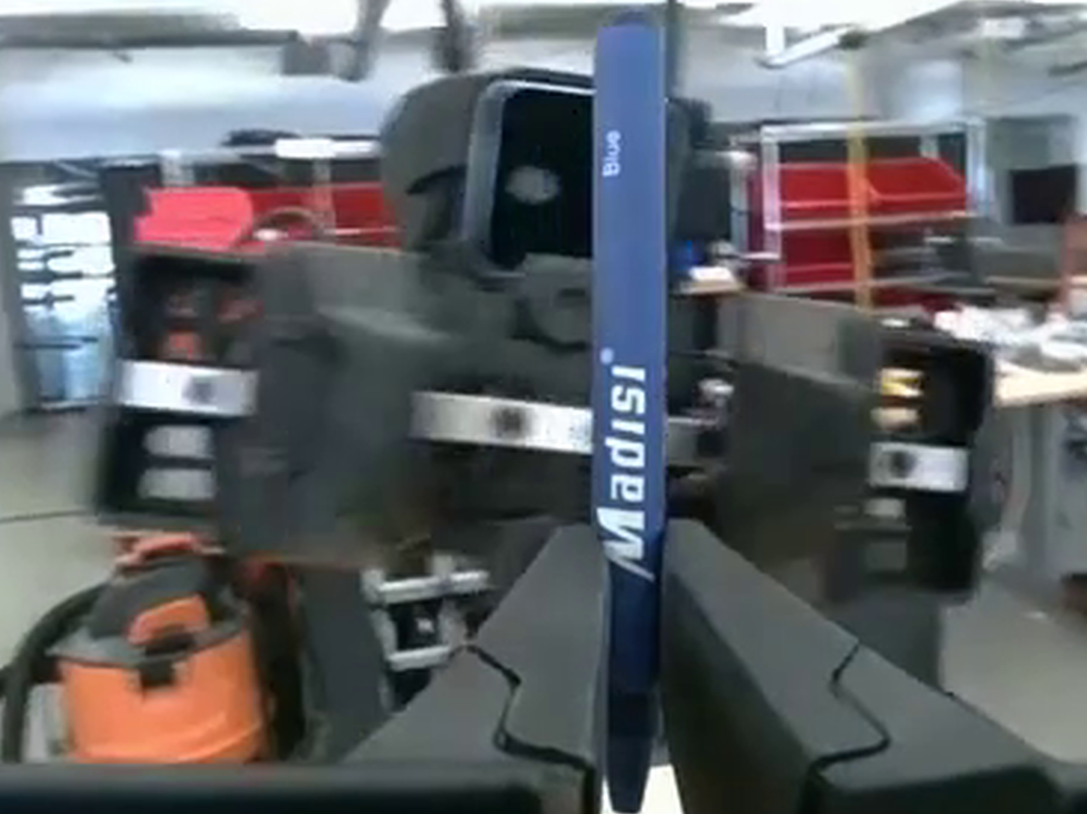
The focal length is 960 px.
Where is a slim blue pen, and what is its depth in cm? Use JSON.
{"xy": [622, 369], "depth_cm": 9.9}
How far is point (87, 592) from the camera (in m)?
2.285
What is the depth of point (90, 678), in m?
2.053
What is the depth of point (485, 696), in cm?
6.6
